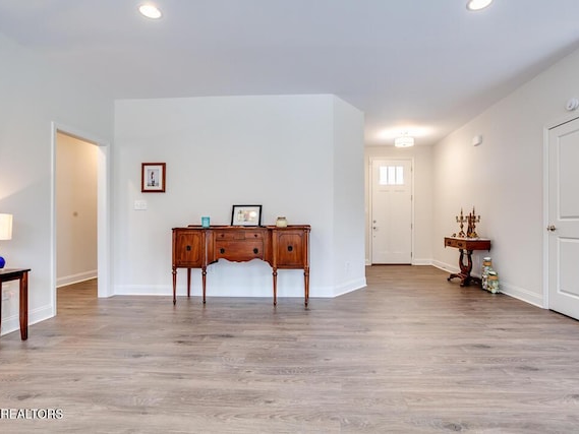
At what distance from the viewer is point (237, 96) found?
4.23 m

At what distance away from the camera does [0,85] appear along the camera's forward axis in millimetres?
2835

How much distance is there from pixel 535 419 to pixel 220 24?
3209 millimetres

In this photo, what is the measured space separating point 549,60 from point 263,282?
385 centimetres

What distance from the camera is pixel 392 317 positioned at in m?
3.19

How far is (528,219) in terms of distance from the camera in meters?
3.77

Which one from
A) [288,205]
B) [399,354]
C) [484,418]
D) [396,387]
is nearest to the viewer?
[484,418]

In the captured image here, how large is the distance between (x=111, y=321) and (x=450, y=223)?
551 centimetres

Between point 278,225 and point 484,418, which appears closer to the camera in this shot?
point 484,418

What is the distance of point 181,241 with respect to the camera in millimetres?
3803

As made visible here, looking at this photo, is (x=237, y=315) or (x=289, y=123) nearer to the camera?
(x=237, y=315)

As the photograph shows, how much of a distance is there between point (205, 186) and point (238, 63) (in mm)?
1585

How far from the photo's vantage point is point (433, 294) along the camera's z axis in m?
4.20

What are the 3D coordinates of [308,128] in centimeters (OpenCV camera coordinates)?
(25, -111, 419)

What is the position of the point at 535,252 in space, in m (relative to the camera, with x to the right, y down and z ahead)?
(2.74, 0.40, 3.66)

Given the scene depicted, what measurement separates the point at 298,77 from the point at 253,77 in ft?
1.61

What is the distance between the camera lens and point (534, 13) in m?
2.47

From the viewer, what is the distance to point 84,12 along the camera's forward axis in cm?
253

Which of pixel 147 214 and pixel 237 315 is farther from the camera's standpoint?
pixel 147 214

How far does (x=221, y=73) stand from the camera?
11.7 feet

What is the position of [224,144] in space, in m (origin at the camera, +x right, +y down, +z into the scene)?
(-0.83, -0.92, 4.27)

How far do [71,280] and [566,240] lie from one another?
20.8 feet

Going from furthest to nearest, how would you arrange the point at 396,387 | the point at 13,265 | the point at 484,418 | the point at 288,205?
the point at 288,205 > the point at 13,265 > the point at 396,387 > the point at 484,418
